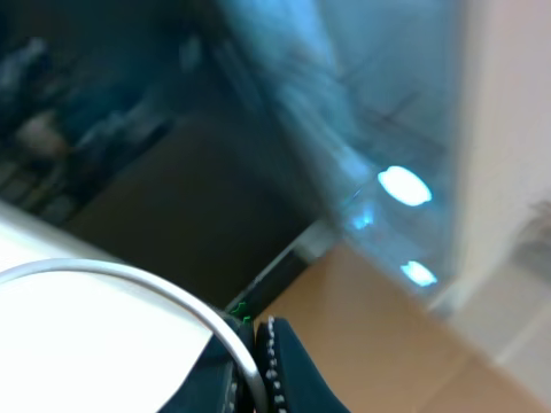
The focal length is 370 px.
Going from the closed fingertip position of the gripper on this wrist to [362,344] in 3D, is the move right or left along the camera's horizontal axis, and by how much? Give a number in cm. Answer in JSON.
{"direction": "right", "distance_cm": 21.0}

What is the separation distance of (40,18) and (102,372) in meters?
0.688

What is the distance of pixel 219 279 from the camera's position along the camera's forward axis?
98.0 centimetres

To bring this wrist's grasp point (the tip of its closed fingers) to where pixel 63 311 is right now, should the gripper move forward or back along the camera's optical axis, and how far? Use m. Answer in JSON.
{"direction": "forward", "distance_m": 0.516}

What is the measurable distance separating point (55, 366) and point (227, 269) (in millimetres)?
449

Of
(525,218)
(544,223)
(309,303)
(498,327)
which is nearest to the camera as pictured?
(309,303)

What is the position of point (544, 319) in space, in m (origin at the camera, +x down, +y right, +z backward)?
(0.900, 2.133, -3.054)

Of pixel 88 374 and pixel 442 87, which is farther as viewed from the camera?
pixel 442 87

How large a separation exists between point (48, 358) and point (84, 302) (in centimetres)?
12.0

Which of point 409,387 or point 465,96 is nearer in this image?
point 409,387

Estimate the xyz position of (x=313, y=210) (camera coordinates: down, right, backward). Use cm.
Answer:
(1.2, 11.0, -109.8)

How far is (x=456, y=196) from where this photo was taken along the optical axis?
1.440 m

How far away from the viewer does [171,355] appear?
0.901 m

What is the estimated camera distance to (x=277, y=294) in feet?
3.417

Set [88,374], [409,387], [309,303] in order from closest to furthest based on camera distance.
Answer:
1. [88,374]
2. [409,387]
3. [309,303]

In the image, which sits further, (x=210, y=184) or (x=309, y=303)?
(x=309, y=303)

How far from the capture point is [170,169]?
0.819 meters

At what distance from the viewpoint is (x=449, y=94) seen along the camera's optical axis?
1.050 m

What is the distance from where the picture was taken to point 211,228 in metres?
0.921

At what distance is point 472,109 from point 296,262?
641 mm

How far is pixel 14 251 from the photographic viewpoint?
488 mm

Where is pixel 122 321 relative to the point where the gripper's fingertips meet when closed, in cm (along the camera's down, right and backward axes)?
(19.6, -30.0, -62.9)

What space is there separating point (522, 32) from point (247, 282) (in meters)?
0.961

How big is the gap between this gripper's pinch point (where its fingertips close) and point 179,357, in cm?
93.7

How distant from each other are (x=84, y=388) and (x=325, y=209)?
73.2 cm

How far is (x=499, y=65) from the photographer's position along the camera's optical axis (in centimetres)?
99.5

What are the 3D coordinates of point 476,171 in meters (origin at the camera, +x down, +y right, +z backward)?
(-0.122, 0.701, -1.336)
